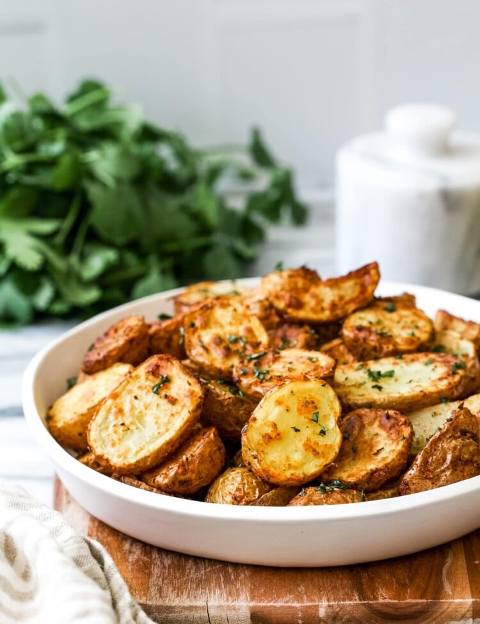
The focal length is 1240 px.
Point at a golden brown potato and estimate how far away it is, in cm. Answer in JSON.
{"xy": [400, 381], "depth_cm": 57.5}
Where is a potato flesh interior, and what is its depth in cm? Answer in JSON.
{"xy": [294, 432], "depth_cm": 52.9}
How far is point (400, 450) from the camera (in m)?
0.531
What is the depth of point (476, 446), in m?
0.530
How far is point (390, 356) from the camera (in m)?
0.607
